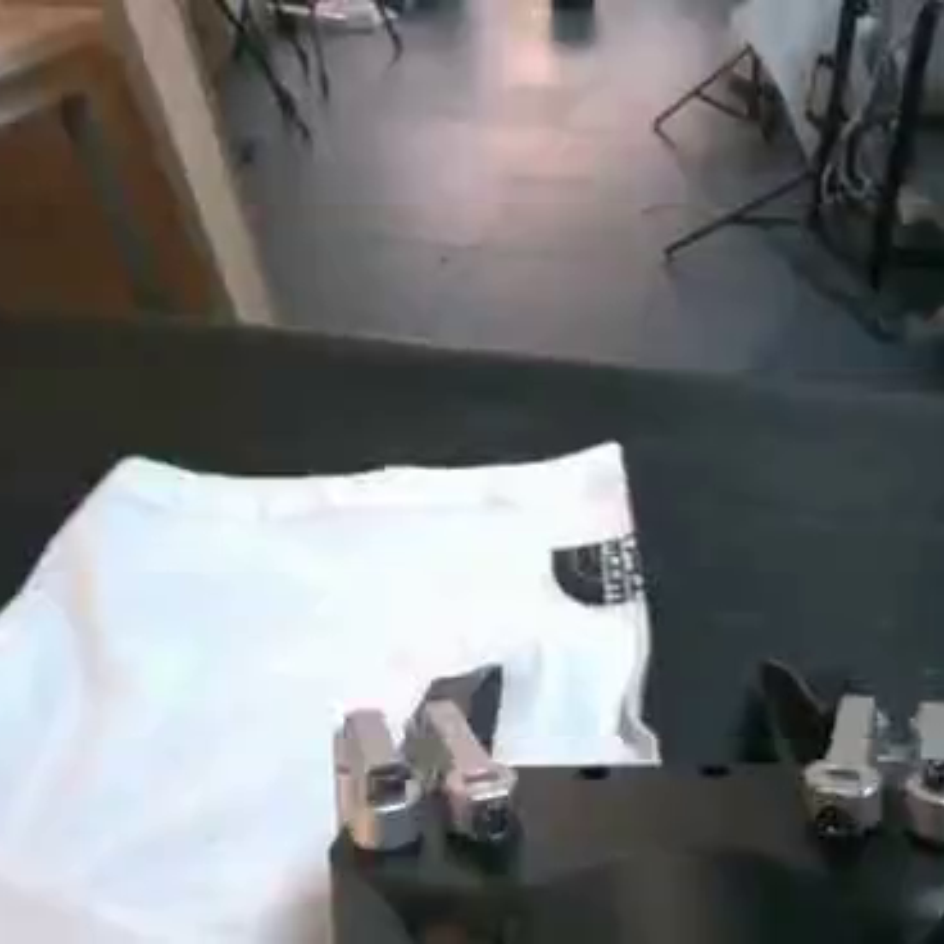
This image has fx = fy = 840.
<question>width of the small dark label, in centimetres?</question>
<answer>2.6</answer>
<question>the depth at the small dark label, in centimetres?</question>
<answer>25.7</answer>
